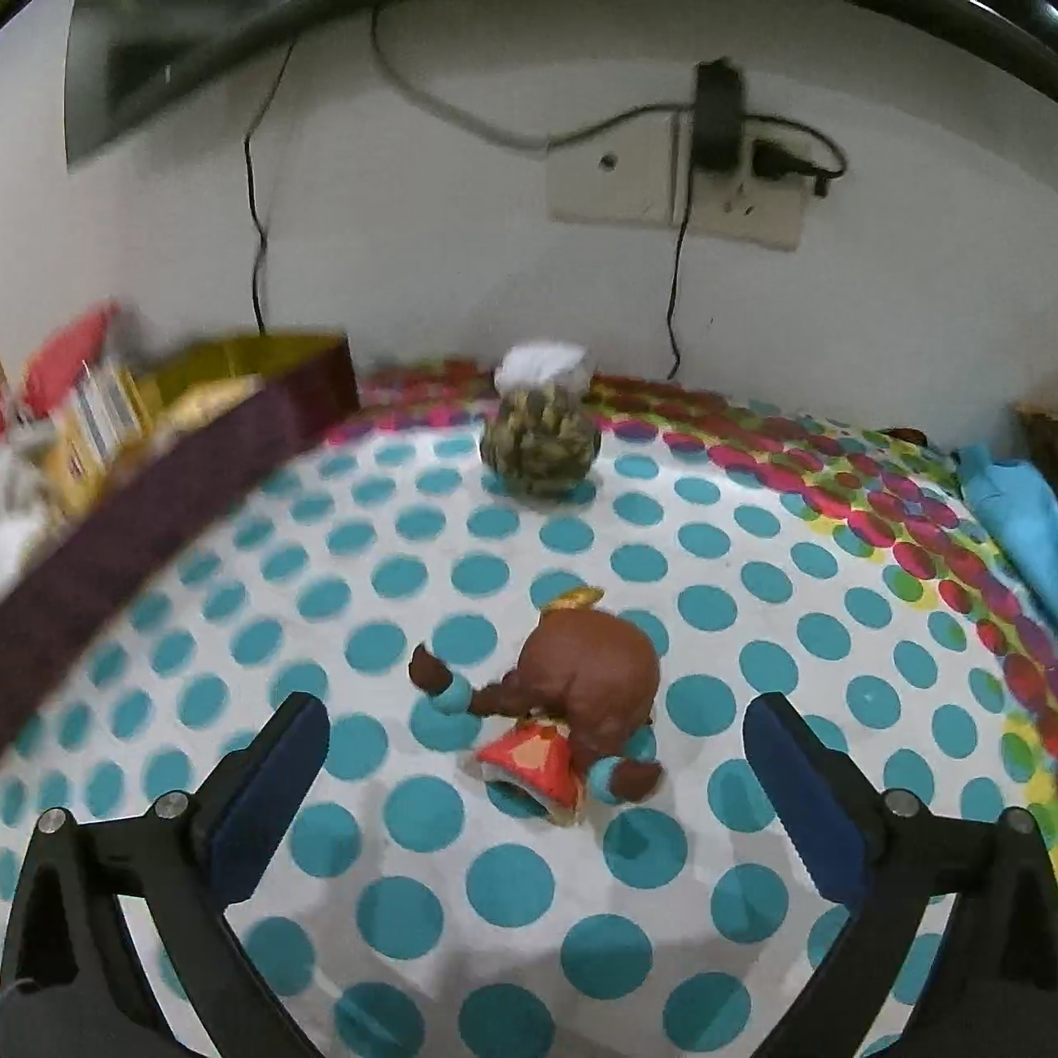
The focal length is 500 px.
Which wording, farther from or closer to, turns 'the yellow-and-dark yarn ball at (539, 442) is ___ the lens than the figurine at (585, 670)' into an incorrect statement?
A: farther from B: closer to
B
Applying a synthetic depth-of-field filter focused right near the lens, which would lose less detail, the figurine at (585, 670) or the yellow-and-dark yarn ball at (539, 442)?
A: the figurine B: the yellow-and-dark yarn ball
A
